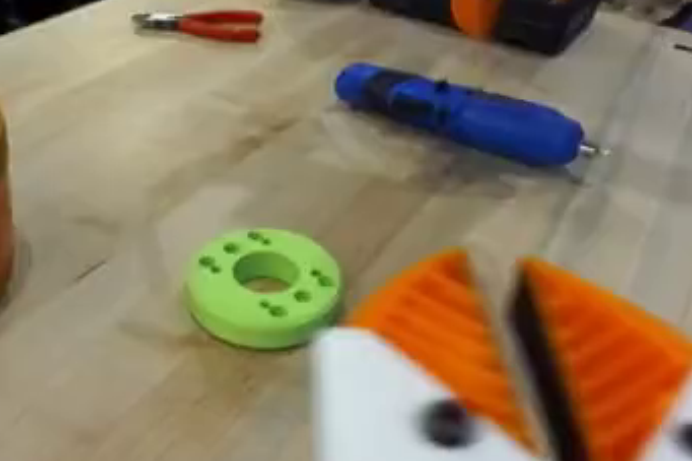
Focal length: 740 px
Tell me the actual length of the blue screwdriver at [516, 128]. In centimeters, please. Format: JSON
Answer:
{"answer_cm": 22.8}
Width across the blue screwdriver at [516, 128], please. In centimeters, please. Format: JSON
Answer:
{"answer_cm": 4.3}
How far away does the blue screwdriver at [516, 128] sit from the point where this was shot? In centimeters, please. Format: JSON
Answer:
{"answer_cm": 56.4}
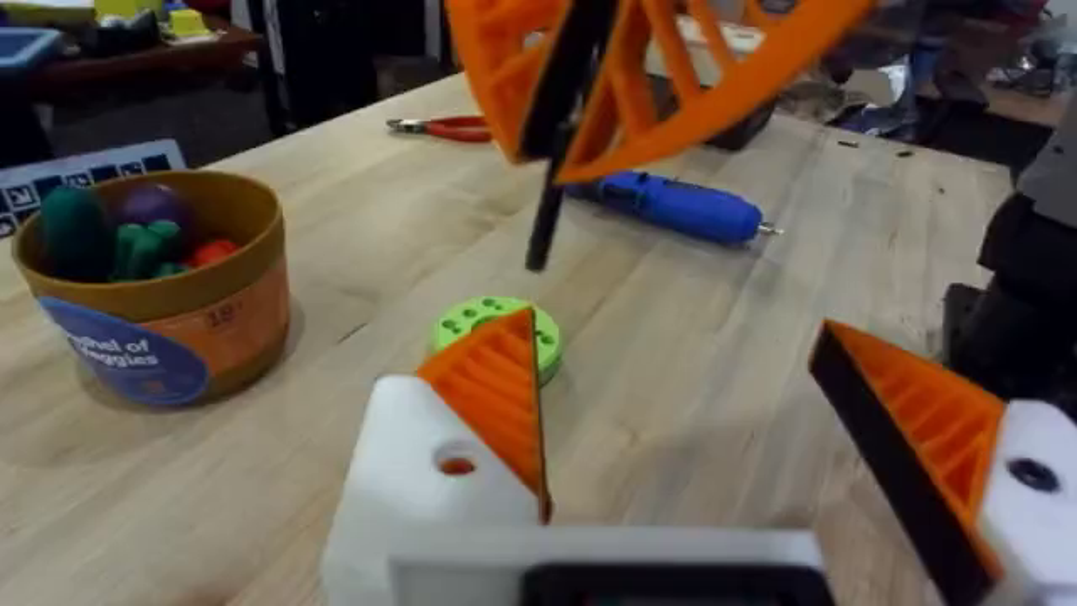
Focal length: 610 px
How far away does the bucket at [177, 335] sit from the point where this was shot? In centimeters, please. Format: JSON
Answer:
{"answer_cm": 33.7}
